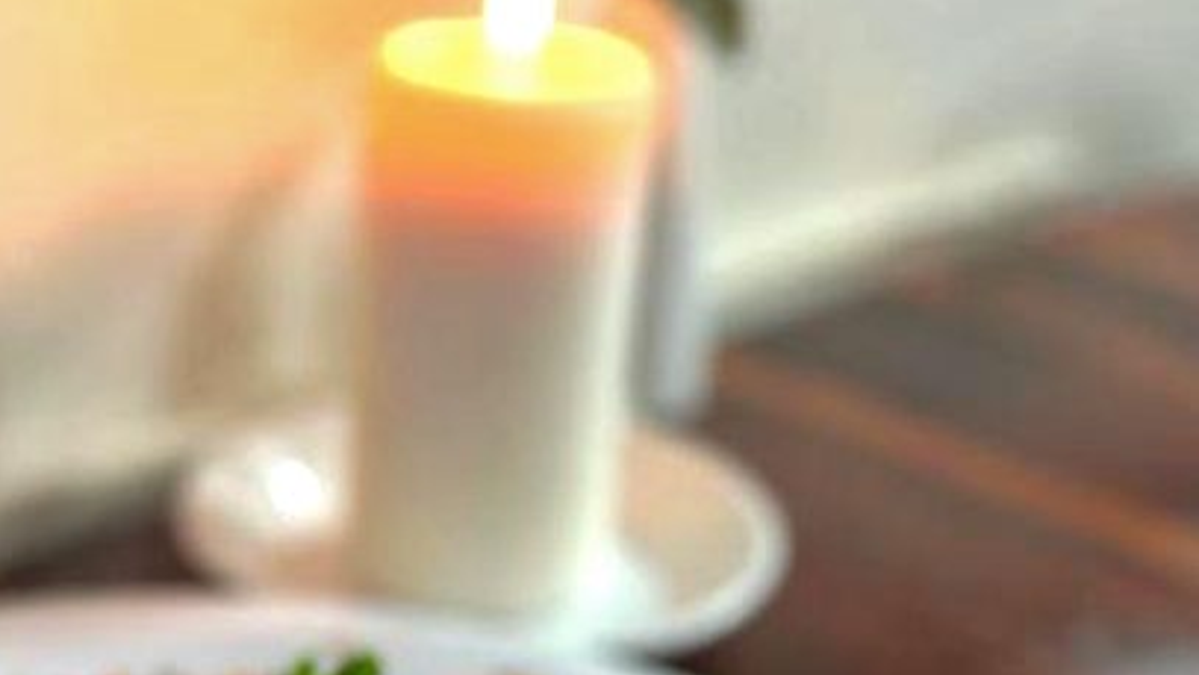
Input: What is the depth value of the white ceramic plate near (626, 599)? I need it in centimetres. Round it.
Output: 72 cm.
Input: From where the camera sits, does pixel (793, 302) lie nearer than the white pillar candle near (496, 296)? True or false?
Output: False.
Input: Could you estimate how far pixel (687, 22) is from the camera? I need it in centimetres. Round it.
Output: 77 cm.
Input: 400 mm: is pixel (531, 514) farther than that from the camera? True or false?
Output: True.
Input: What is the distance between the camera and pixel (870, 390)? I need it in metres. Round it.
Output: 0.86 m.
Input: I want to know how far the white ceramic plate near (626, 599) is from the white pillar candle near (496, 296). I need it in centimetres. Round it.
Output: 8 cm.
